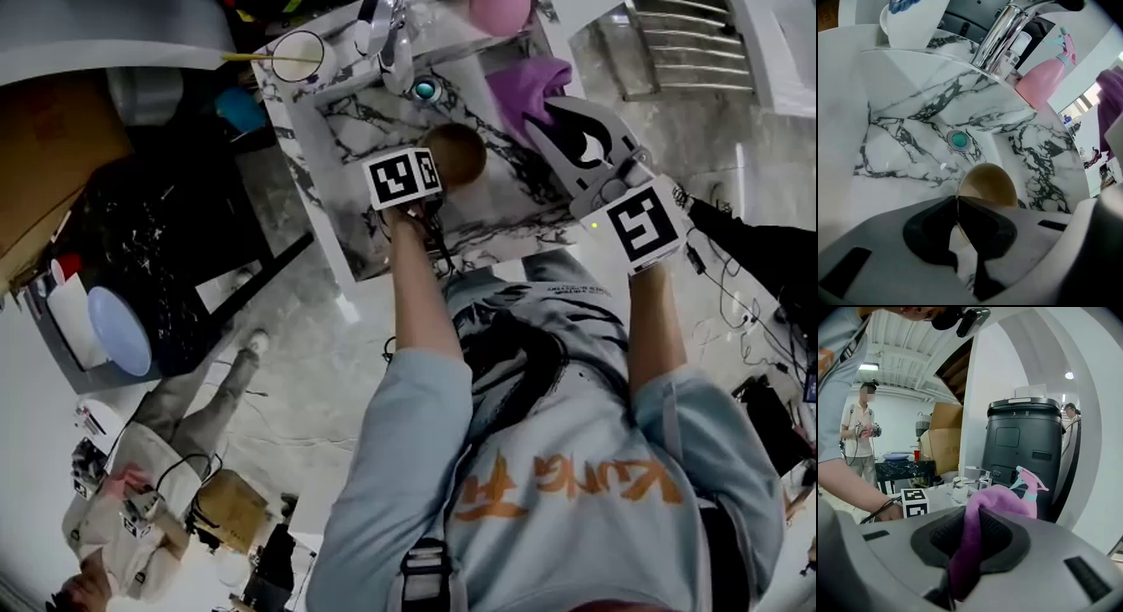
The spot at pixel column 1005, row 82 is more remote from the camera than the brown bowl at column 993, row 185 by 3.3 cm.
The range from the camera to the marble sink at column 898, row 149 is 12.8 cm.
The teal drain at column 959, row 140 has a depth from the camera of 20.6 cm.
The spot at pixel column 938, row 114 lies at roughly 17.3 cm from the camera.
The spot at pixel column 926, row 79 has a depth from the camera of 10.4 cm.
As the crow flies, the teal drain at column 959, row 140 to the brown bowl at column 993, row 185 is 12.2 cm.
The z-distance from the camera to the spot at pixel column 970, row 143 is 21.8 cm.
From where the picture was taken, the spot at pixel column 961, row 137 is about 21.4 cm away.
